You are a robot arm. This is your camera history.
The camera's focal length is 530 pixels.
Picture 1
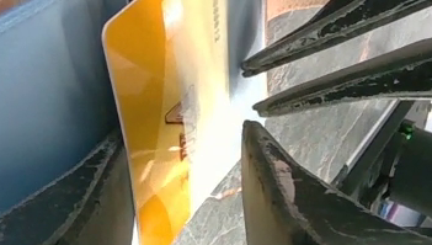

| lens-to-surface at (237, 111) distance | 18.4 centimetres |
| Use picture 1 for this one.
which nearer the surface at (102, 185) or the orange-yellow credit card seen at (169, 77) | The surface at (102, 185) |
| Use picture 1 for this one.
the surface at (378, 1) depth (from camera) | 14.4 centimetres |
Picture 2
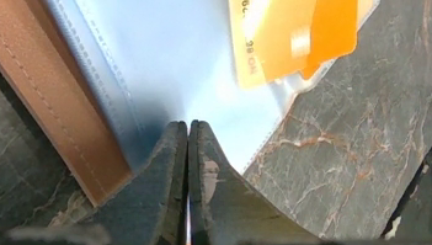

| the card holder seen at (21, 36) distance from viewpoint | 11.7 centimetres |
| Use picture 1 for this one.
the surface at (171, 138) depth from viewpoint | 15.0 centimetres |
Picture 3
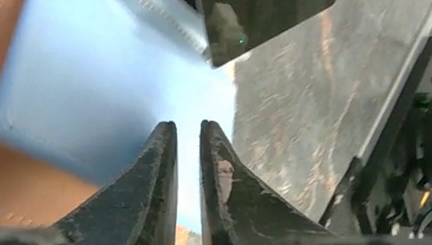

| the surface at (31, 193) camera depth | 14.1 centimetres |
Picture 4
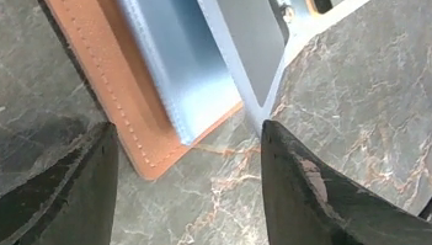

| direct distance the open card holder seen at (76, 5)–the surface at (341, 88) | 12.8 centimetres |
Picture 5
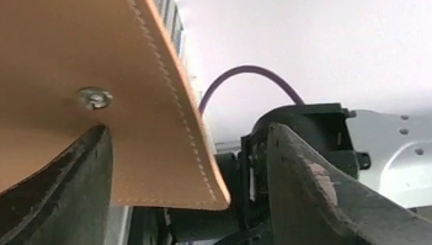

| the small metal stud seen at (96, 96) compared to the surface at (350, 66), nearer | The small metal stud seen at (96, 96) |
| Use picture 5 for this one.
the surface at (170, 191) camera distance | 15.9 centimetres |
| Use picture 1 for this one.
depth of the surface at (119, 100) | 12.4 centimetres |
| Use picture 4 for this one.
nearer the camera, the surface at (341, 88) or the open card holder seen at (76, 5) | The open card holder seen at (76, 5) |
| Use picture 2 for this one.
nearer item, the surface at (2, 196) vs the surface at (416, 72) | The surface at (2, 196) |
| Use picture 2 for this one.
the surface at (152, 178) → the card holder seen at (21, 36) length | 4.6 centimetres |
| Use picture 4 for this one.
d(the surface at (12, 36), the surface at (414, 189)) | 21.7 centimetres |
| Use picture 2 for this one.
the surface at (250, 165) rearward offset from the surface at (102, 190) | 5.3 centimetres |
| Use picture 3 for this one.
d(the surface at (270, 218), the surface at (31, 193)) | 8.0 centimetres |
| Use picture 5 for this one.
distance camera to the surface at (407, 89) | 73.4 centimetres |
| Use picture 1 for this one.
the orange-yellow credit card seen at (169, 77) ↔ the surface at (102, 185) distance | 4.6 centimetres |
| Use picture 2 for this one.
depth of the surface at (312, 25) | 18.5 centimetres |
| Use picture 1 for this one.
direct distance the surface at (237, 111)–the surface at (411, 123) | 28.7 centimetres |
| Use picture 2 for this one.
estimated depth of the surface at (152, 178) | 10.3 centimetres |
